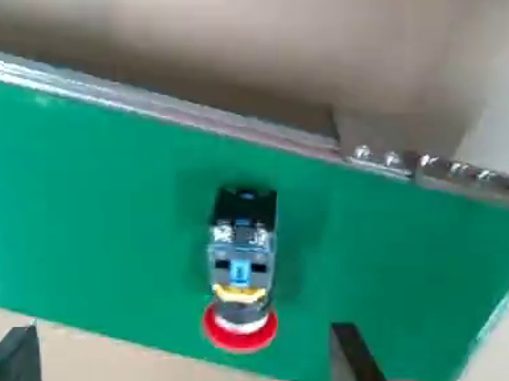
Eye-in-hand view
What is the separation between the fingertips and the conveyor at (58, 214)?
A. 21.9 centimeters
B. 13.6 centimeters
B.

